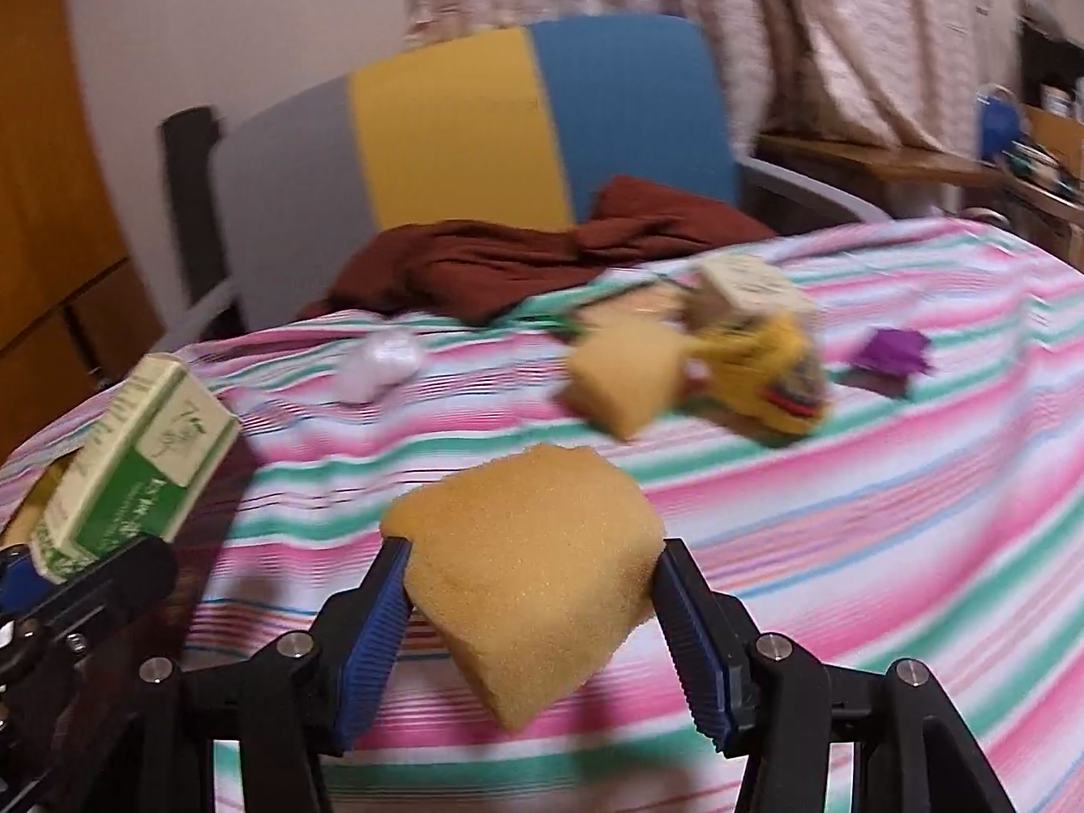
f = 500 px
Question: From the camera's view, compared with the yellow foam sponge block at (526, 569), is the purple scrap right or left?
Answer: right

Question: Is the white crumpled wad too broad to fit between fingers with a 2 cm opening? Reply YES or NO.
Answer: YES

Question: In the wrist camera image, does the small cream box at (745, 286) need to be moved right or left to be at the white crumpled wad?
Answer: left

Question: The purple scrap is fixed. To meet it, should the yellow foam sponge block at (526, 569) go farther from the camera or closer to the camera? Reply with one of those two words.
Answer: farther

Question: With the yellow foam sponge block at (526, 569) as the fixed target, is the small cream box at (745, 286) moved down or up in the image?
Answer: down

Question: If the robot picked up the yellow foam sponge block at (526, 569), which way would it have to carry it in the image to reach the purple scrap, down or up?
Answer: up

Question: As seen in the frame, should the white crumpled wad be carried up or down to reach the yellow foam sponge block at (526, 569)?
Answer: down

